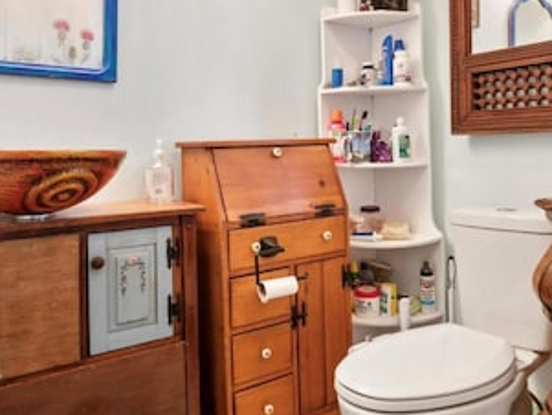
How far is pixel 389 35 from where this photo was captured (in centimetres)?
223

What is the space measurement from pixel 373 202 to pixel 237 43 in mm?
992

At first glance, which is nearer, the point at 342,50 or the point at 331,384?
the point at 331,384

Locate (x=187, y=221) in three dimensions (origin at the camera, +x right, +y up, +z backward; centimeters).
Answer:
(-26, -3, -164)

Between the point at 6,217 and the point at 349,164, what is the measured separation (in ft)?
4.15

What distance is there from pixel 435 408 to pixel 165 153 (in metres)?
1.25

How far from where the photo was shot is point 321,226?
183 cm

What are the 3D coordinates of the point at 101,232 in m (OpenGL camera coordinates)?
(-0.48, -0.06, -1.52)

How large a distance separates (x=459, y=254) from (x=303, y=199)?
58 centimetres

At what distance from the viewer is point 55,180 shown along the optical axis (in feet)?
4.52

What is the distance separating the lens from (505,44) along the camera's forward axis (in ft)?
5.85

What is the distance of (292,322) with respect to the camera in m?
1.80

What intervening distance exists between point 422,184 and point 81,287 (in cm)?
142

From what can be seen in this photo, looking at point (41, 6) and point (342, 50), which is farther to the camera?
point (342, 50)

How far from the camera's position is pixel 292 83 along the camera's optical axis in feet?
7.18

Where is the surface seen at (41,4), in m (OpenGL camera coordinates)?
(-0.76, 0.67, -1.68)

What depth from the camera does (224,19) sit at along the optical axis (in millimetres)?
2008

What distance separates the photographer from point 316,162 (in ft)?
6.27

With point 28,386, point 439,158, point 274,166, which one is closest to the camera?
point 28,386

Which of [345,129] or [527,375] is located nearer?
[527,375]

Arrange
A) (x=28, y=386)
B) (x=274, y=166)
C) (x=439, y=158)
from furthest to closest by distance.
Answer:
(x=439, y=158) > (x=274, y=166) > (x=28, y=386)

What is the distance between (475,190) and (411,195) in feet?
1.07

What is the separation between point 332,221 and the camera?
1.85 m
